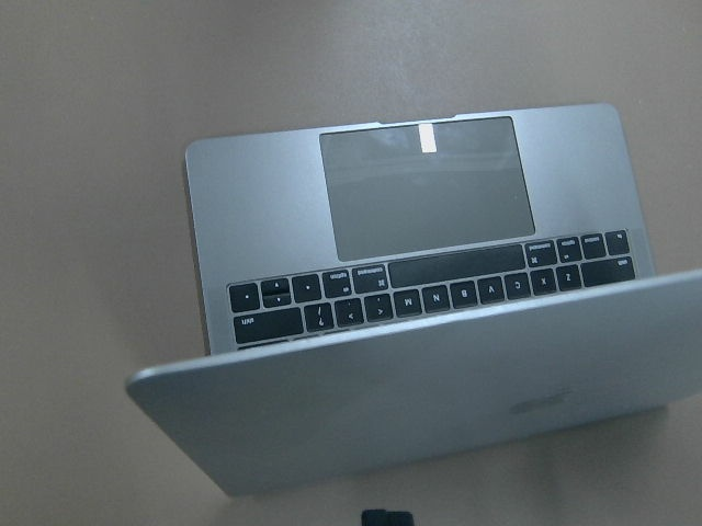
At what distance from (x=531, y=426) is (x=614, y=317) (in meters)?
0.147

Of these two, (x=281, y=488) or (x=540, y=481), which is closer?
(x=281, y=488)

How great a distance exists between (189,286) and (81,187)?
89 millimetres

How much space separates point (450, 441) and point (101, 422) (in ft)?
0.661

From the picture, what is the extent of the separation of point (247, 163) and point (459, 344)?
204mm

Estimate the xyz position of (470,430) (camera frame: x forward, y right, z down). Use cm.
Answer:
(27.8, 6.5, 9.0)

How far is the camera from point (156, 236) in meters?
0.314

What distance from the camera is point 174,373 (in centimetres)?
14.4

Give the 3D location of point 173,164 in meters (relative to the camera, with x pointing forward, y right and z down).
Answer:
(0.322, -0.112, -0.064)

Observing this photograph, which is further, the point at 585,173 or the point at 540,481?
the point at 585,173

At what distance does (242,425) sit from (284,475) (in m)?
0.097

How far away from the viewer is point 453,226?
336 millimetres

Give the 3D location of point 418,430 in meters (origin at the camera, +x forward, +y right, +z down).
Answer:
(0.255, 0.033, 0.082)

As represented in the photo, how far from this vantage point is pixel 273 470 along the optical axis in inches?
10.27

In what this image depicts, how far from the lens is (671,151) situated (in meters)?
0.381

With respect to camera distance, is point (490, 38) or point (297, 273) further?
point (490, 38)

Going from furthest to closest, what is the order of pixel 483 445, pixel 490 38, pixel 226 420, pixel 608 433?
pixel 490 38, pixel 608 433, pixel 483 445, pixel 226 420

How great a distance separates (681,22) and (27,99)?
18.74 inches

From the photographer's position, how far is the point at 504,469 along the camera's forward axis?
0.329 metres

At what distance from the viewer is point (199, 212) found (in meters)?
0.314

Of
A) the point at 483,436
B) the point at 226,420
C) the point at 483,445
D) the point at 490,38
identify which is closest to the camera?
the point at 226,420

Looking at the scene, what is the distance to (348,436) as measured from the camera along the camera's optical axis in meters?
0.236

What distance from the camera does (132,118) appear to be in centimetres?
32.2
